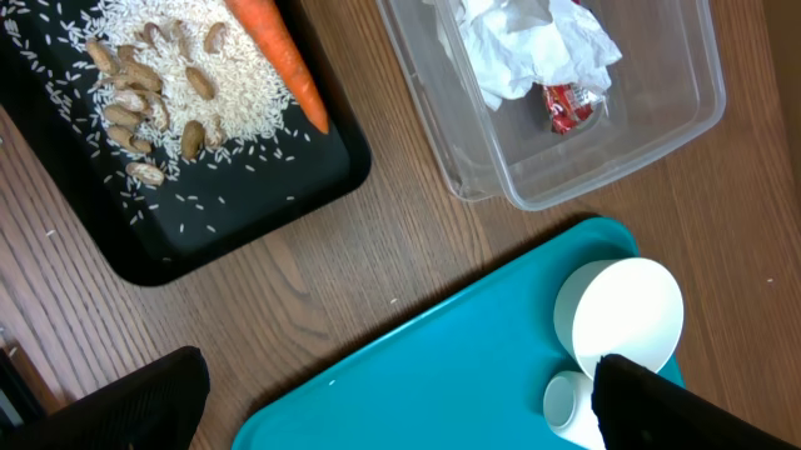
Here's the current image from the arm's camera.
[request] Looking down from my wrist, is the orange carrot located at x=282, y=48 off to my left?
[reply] Yep.
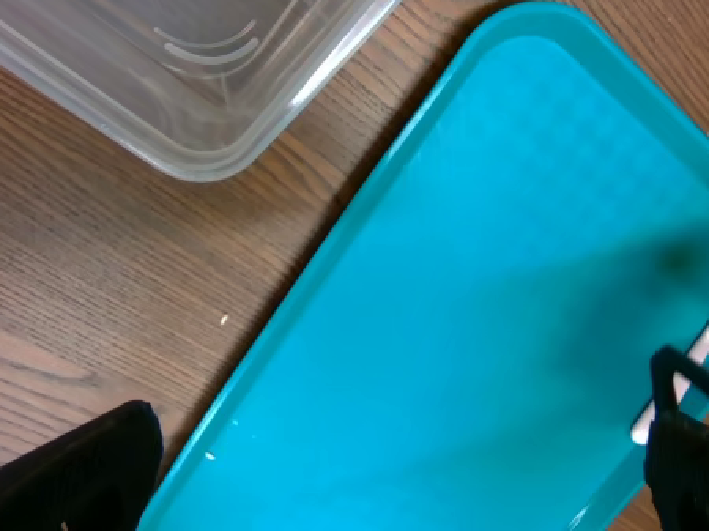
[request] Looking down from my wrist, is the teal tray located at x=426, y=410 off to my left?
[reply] Nope.
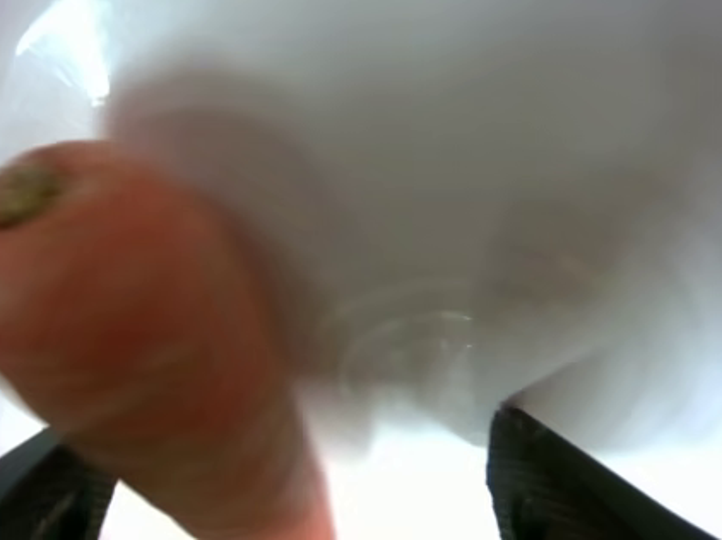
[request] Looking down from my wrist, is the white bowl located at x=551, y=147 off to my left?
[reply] Nope.
